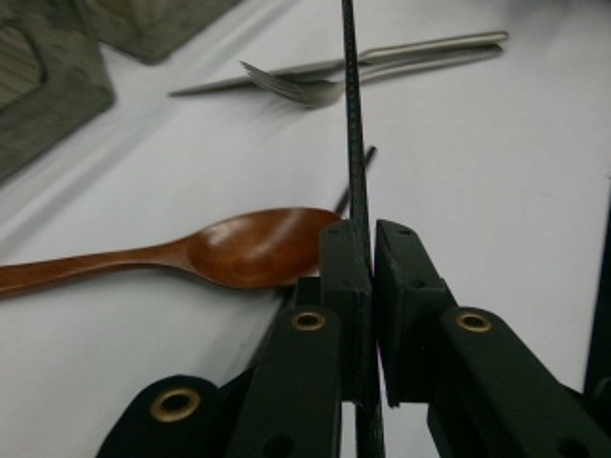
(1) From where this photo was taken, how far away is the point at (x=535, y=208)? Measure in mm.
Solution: 210 mm
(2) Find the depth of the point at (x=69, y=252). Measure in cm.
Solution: 18.1 cm
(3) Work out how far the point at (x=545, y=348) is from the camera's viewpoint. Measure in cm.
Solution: 16.8 cm
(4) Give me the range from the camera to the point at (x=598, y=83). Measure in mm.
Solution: 275 mm
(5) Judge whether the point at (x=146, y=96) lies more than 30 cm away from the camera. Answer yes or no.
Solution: no
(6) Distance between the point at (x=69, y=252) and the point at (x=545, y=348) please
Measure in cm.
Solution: 20.6 cm
